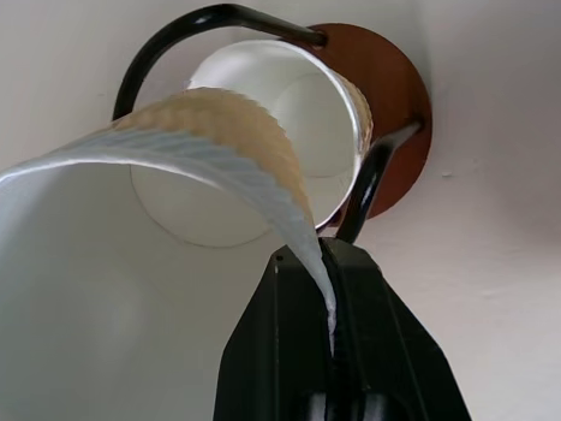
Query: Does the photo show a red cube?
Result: no
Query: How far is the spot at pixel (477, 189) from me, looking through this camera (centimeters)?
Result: 24.3
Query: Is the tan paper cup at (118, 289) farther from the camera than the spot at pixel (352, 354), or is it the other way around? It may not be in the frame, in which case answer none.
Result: tan paper cup at (118, 289)
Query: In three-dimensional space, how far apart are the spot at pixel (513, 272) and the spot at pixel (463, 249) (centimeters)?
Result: 2.7
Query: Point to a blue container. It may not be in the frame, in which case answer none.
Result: none
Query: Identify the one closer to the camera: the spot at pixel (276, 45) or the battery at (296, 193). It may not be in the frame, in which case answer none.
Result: none
